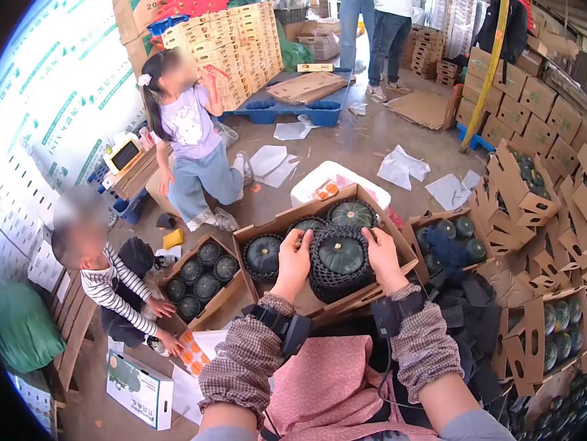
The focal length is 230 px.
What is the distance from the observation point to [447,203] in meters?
0.982

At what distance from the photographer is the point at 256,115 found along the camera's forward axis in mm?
1408

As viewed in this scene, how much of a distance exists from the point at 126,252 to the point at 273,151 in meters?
0.954

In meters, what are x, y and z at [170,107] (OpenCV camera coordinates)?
(-0.524, -0.457, 0.754)

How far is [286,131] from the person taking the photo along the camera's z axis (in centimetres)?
145.9

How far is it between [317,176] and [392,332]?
826 millimetres

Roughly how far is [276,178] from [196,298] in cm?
72.3

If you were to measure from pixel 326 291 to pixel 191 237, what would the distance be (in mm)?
827

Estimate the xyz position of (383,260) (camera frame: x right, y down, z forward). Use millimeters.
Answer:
(159, 73, 376)

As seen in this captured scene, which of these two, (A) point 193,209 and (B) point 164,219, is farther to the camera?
(B) point 164,219

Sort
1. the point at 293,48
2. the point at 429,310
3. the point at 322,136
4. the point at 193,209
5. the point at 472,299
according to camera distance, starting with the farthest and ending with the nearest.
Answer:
the point at 293,48 > the point at 322,136 > the point at 193,209 > the point at 472,299 > the point at 429,310

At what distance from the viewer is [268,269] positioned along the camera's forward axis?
49.3 centimetres

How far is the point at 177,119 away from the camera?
794 mm

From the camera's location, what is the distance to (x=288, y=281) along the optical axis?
1.192 ft

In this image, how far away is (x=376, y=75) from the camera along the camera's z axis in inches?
61.25

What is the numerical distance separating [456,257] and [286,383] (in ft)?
2.264

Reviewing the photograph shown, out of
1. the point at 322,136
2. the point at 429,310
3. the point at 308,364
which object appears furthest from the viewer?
the point at 322,136

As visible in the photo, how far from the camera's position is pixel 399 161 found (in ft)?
3.872

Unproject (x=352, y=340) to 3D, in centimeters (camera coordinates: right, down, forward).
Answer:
(10.9, 23.6, 38.7)

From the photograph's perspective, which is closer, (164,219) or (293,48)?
(164,219)

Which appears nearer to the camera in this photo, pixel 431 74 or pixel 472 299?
pixel 472 299

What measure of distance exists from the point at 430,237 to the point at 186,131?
106.7 cm

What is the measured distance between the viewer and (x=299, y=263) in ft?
1.274
